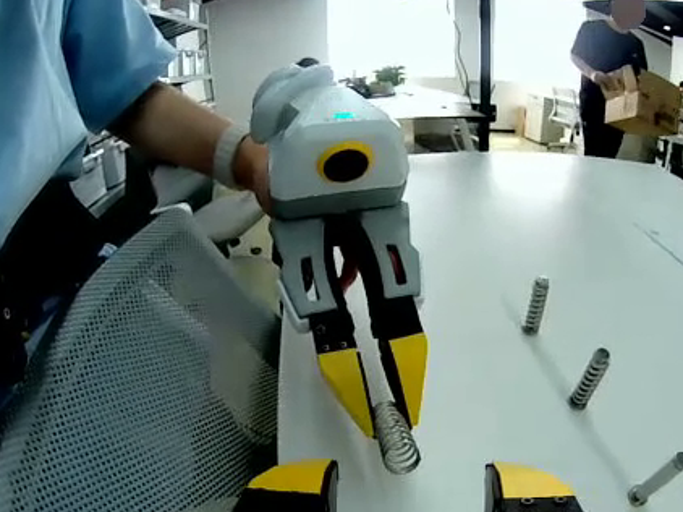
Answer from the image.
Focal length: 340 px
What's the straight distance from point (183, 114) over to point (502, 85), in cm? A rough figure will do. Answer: 471 cm
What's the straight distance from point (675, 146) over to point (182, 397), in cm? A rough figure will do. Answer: 433 cm
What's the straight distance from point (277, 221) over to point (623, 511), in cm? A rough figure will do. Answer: 30 cm
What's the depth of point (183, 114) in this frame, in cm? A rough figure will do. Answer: 27 cm
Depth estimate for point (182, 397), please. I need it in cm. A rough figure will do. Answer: 23 cm
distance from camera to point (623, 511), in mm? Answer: 116 mm
